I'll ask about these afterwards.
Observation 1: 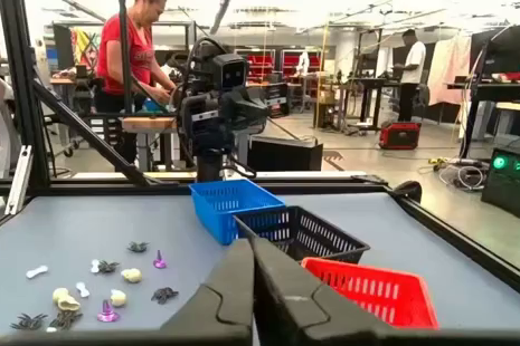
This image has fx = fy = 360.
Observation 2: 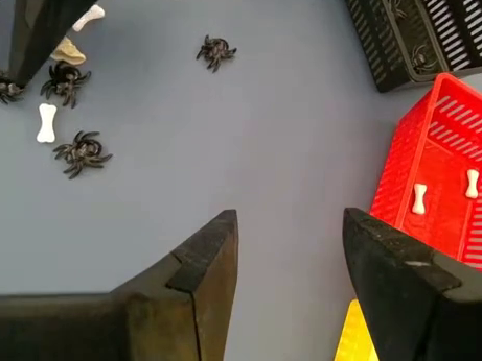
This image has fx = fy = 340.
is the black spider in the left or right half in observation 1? left
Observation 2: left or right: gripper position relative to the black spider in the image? right
